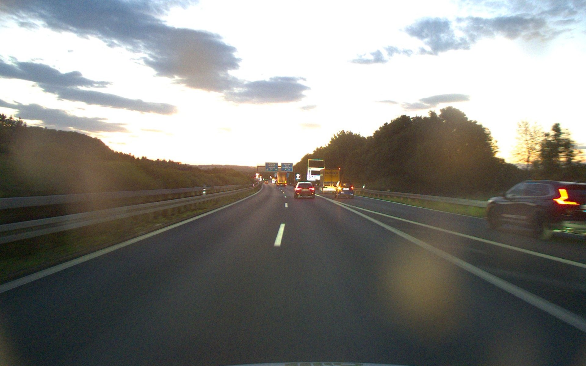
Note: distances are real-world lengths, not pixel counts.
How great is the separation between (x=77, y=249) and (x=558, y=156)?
33637 millimetres

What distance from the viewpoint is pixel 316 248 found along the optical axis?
452 inches

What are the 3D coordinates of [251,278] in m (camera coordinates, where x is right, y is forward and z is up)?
(-0.75, 7.96, -1.51)

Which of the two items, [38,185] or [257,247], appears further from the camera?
[257,247]

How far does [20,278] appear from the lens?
312 inches

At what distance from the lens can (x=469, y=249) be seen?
1135 centimetres

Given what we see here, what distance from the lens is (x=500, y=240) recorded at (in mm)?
13008

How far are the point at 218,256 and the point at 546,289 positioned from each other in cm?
616

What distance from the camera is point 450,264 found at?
366 inches

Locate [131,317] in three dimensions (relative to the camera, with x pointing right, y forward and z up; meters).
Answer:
(-1.88, 5.56, -1.48)

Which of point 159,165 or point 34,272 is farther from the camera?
point 159,165

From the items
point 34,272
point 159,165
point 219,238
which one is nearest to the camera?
point 34,272

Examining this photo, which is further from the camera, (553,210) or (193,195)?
(193,195)

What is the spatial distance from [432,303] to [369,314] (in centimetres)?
98

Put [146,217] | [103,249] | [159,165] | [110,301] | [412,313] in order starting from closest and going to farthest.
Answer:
1. [412,313]
2. [110,301]
3. [103,249]
4. [146,217]
5. [159,165]

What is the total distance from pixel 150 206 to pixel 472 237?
1028 centimetres

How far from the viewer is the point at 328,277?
26.2 feet

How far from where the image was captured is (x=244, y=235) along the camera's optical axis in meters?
14.2

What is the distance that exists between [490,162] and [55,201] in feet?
219

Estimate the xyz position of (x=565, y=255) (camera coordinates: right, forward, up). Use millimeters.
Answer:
(5719, 10517, -1530)

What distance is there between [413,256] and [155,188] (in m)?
11.3

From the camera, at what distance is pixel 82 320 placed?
5.41 metres

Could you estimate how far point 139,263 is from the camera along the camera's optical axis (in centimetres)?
927
